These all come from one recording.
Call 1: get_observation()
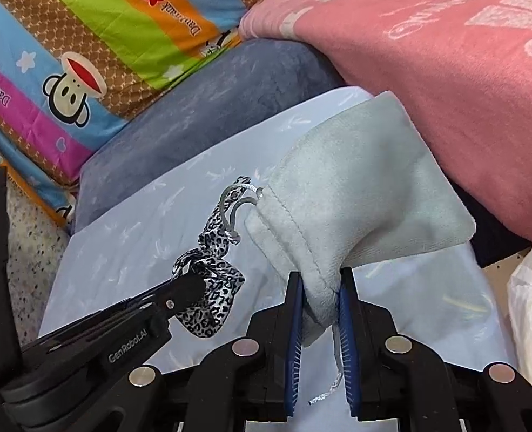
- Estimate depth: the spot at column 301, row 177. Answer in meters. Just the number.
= 0.130
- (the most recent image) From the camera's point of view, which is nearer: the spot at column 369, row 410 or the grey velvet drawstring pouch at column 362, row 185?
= spot at column 369, row 410
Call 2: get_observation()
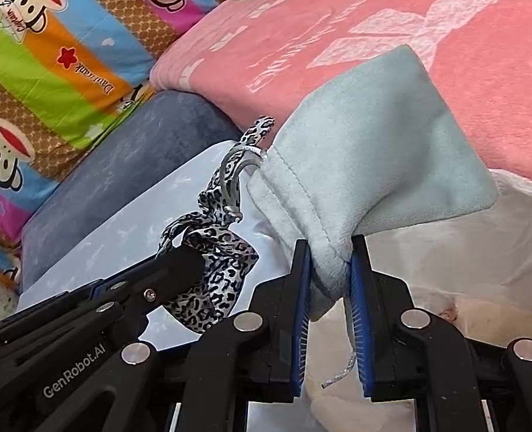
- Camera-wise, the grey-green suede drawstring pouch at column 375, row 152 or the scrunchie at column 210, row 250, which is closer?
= grey-green suede drawstring pouch
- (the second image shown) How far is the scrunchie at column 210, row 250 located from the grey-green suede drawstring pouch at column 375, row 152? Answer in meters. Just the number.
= 0.090
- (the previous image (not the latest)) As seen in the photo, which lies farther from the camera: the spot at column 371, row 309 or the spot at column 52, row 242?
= spot at column 52, row 242
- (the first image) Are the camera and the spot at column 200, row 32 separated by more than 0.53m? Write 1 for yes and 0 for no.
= 1
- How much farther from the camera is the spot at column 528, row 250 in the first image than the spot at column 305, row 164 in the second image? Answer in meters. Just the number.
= 0.250
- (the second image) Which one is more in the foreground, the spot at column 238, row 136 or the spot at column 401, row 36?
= spot at column 401, row 36
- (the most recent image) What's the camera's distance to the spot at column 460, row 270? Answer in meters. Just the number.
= 0.362
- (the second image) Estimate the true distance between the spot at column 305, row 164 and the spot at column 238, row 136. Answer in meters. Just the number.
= 0.802
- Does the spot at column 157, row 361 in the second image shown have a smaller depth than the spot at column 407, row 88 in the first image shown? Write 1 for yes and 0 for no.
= 1
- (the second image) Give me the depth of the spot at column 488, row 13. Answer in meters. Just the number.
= 0.350
